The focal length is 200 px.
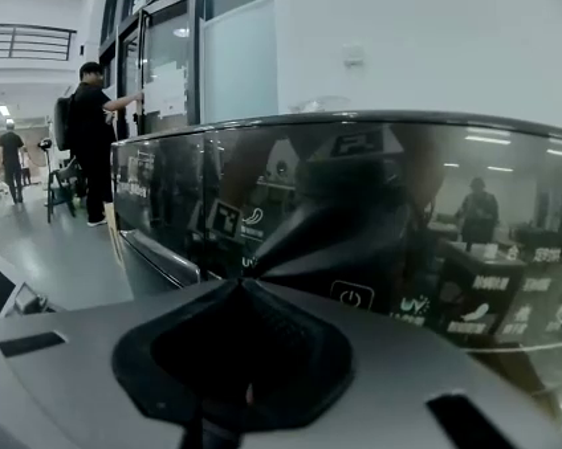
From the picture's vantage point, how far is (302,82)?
0.843 meters

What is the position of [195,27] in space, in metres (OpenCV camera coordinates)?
(-0.713, -1.751, 1.142)

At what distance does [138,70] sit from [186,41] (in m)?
0.853

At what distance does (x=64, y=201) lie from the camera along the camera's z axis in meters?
2.269

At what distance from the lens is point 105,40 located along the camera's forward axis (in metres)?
1.711

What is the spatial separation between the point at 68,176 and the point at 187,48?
7.612 feet

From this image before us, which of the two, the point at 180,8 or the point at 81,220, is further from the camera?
the point at 81,220

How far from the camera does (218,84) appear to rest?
1.357 m

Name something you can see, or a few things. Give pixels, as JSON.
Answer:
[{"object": "glossy panel", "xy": [419, 217]}]

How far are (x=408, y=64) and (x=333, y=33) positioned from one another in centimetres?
37.9

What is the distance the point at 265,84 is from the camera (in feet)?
3.989

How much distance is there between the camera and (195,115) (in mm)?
1498

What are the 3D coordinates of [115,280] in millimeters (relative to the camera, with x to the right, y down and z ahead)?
(-1095, 440, 1112)

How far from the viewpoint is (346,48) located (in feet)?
2.305

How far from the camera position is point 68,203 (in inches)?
73.27

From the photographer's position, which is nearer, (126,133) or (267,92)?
(267,92)

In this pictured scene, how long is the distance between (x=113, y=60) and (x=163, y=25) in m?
1.795

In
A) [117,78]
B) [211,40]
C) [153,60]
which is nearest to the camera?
[211,40]
